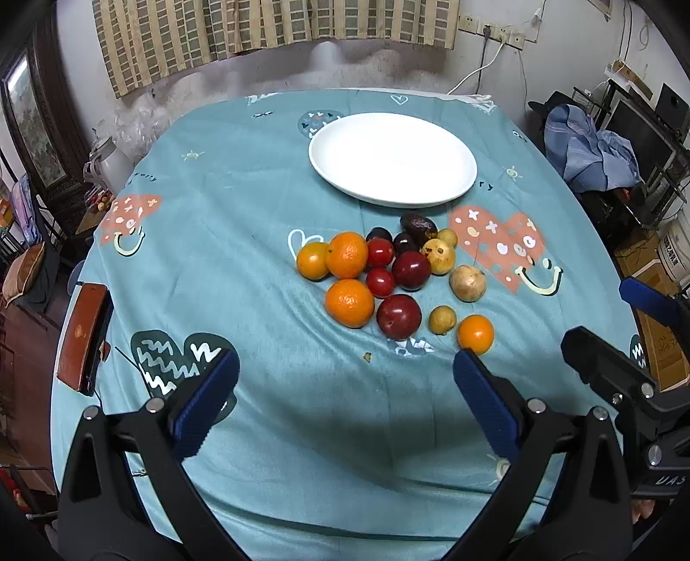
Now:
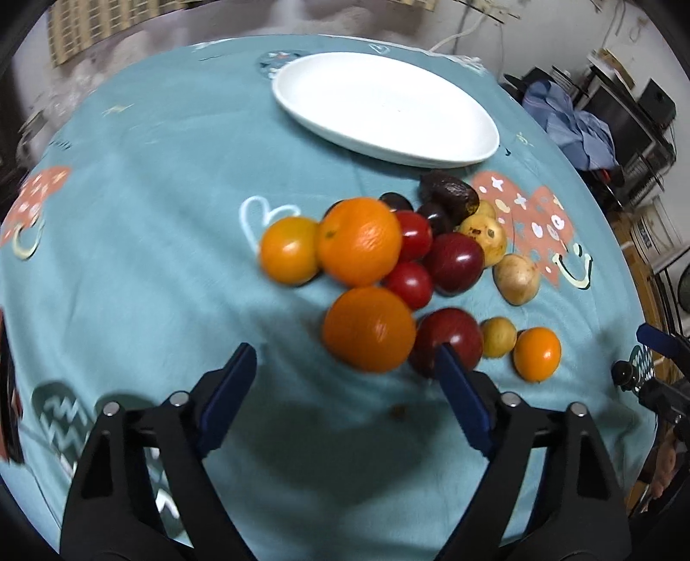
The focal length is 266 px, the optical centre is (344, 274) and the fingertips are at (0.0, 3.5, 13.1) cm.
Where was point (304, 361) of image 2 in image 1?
[315, 320]
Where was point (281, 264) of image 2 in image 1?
[307, 268]
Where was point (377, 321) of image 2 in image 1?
[348, 297]
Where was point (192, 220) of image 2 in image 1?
[259, 242]
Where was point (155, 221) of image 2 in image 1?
[235, 241]
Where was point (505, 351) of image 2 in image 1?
[445, 328]
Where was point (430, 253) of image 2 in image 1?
[394, 263]
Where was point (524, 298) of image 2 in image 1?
[469, 296]
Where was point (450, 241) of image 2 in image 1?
[407, 255]
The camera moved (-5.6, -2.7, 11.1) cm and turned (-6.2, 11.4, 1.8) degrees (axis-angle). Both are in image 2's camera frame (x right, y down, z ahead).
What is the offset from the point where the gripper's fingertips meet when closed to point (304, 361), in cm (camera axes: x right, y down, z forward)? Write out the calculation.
In image 1: (315, 320)
Lens distortion: small
Without the rotation = (315, 320) rotated by (6.2, -11.4, -1.8) degrees = (261, 294)
Shift in y = 294 - 361 = -67 px
Pixels from centre = 294 - 274 = 20 px
Depth = (focal length × move down - pixels from centre × move ahead) / shift = (266 × (-2.7) - 20 × 11.1) / (-67) = (-718.2 - 222) / (-67) = -940.2 / (-67) = 14.0 cm
Right of the camera ≈ -2.2 cm
Down from the camera ≈ 4.8 cm
Offset = (right, down, depth) - fingertips = (-2.2, 4.8, 14.0) - (0.0, 3.5, 13.1) = (-2.2, 1.3, 0.9) cm
Would the fingertips close on that exact spot? maybe
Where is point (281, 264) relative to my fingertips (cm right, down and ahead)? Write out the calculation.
In image 1: (307, 268)
Lens distortion: small
Without the rotation = (307, 268) rotated by (6.2, -11.4, -1.8) degrees = (249, 240)
Shift in x = 249 - 281 = -32 px
Pixels from centre = 249 - 344 = -95 px
Depth = (focal length × move right - pixels from centre × move ahead) / shift = (266 × (-5.6) - (-95) × 11.1) / (-32) = (-1489.6 - (-1054.5)) / (-32) = -435.1 / (-32) = 13.6 cm
Right of the camera = (x - centre x) × depth / focal length = (281 - 344) × 13.6 / 266 = -3.2 cm
Down from the camera = (y - centre y) × depth / focal length = (264 - 274) × 13.6 / 266 = -0.5 cm
Offset = (right, down, depth) - fingertips = (-3.2, -0.5, 13.6) - (0.0, 3.5, 13.1) = (-3.2, -4.0, 0.5) cm
Would the fingertips close on that exact spot? no
